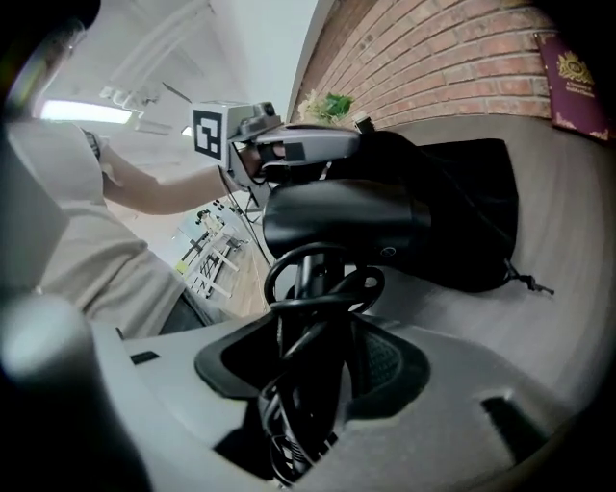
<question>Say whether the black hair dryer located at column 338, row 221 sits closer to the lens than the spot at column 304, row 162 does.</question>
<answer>Yes.</answer>
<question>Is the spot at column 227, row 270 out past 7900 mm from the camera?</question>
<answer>No.</answer>
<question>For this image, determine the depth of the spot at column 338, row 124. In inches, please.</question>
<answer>21.1 in.</answer>
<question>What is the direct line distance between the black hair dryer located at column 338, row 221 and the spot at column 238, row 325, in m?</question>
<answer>0.089 m.</answer>
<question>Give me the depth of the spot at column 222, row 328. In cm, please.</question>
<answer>6.2 cm.</answer>
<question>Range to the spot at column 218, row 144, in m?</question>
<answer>0.123 m.</answer>
